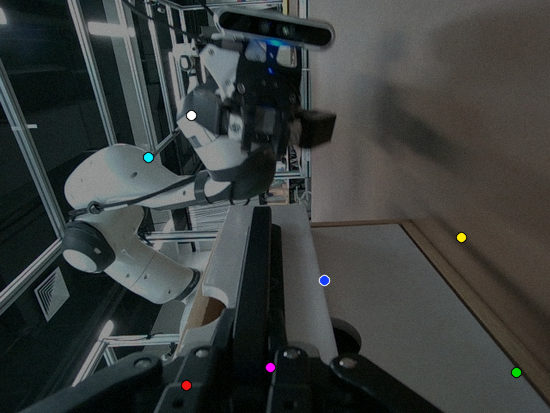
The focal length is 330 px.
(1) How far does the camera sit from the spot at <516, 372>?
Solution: 0.171 m
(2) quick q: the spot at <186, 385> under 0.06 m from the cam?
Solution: Nope
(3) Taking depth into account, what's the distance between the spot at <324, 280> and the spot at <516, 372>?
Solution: 0.128 m
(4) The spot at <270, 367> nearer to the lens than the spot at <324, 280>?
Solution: Yep
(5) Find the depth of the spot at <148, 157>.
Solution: 0.585 m
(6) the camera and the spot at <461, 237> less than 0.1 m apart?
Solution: Nope
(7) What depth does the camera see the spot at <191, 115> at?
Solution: 0.405 m
